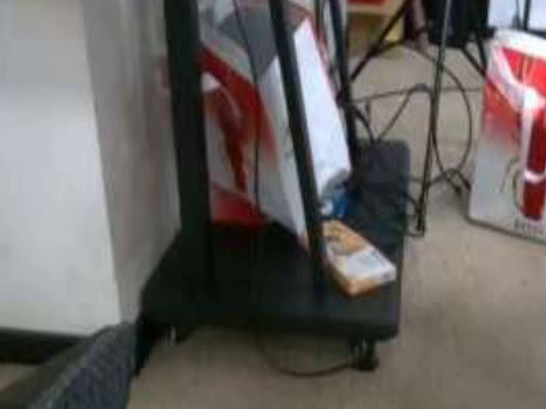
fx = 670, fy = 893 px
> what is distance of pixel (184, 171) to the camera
The distance between the lens and pixel (184, 171) is 1.057 m.
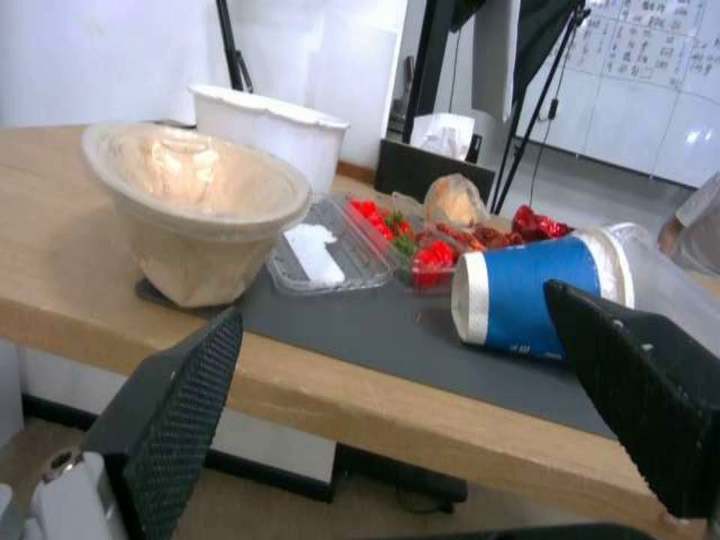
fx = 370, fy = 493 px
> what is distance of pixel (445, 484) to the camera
The distance between the lens and pixel (445, 484) is 1.117 m.
